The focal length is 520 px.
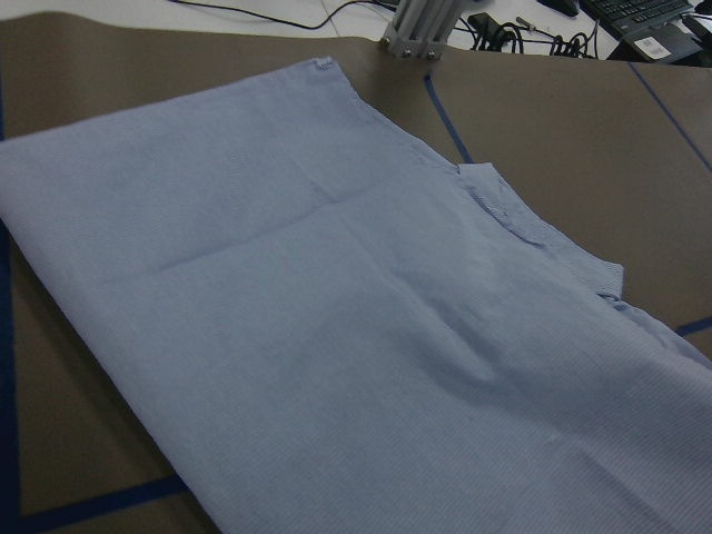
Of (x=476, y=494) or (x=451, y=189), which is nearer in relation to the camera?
(x=476, y=494)

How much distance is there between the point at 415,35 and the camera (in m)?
0.536

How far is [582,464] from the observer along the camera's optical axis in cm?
34.7

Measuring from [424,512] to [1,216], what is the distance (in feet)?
1.049

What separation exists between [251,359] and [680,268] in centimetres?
45.8

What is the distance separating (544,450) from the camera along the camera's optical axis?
0.351 metres

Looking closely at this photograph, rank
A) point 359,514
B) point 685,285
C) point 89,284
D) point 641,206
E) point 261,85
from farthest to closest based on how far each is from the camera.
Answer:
point 641,206
point 685,285
point 261,85
point 89,284
point 359,514

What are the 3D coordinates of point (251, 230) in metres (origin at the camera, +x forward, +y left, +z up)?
(0.384, 0.078, 0.029)

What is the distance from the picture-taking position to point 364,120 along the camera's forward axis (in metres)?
0.491

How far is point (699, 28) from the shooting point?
1022 millimetres

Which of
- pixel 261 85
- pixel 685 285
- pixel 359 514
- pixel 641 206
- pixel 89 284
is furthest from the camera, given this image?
pixel 641 206

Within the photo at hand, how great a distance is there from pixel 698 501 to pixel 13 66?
57.8cm

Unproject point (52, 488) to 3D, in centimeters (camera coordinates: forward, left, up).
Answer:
(26.0, 15.3, -11.1)

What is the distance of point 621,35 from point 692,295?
728mm

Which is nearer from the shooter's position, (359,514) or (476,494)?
(359,514)

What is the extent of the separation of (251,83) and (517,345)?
32.2 cm

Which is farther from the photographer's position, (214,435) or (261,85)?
(261,85)

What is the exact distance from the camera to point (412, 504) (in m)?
0.306

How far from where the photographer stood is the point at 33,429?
0.271m

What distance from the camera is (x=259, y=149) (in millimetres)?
430

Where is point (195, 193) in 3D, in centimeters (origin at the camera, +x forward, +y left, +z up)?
(38.4, 12.0, 5.7)

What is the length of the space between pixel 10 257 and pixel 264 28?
50.6 centimetres

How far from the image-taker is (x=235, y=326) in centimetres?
33.9
